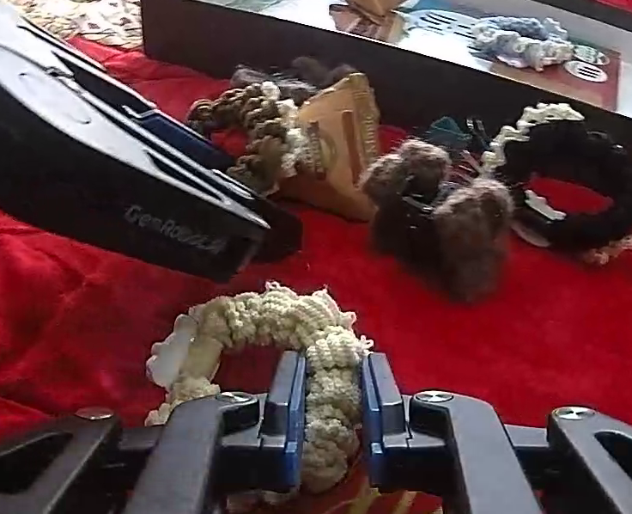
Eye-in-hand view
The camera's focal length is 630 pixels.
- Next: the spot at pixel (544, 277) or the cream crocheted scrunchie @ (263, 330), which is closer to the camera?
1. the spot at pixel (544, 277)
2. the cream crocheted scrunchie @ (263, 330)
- 2. the cream crocheted scrunchie @ (263, 330)
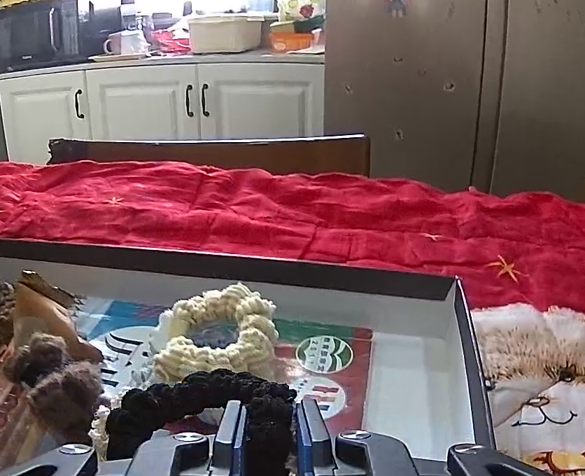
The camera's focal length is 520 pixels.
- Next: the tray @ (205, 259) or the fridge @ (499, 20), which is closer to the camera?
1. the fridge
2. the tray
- 2. the tray
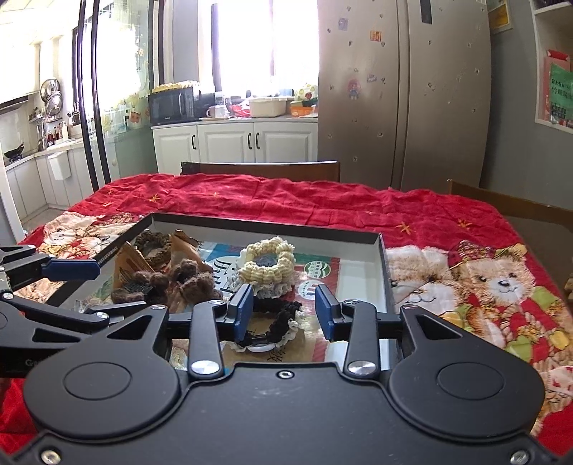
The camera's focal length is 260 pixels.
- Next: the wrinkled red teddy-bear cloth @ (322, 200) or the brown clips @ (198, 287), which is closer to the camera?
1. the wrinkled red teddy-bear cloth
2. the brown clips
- 2. the brown clips
